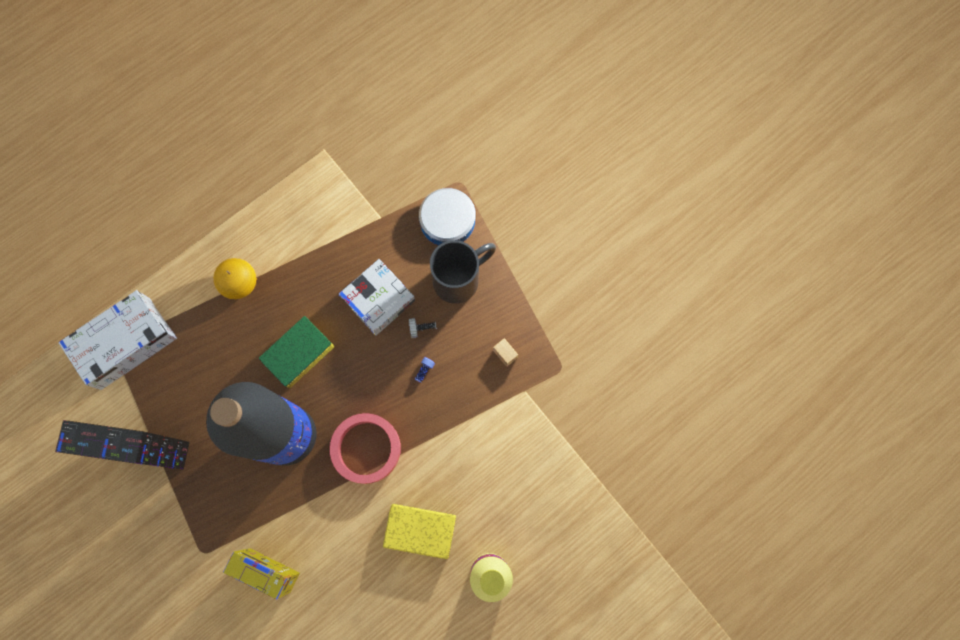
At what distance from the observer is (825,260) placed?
6.280ft

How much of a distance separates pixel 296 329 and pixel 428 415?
0.758ft

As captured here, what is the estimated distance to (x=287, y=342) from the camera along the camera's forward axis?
1.20 m

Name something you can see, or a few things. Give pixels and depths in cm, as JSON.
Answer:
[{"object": "bottle", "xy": [260, 425], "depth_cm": 94.5}, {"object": "box", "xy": [261, 573], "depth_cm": 107.5}]

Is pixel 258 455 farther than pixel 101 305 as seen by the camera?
No

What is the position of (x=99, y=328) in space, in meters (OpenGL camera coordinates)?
(-0.545, -0.012, -1.178)

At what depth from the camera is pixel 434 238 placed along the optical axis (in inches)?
48.67

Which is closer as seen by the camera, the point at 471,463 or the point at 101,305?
the point at 471,463

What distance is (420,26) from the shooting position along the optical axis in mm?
2035

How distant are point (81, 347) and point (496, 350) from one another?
593 millimetres

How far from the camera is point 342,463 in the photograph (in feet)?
3.84

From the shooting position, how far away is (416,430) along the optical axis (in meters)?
1.20

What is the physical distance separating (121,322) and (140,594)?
1.259ft

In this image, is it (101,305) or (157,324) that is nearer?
(157,324)

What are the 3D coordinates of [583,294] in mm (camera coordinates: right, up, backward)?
(238, 59, -1889)

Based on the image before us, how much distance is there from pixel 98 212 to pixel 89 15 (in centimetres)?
51.9

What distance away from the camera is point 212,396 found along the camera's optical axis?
1211 millimetres

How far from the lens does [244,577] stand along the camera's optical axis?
3.524ft
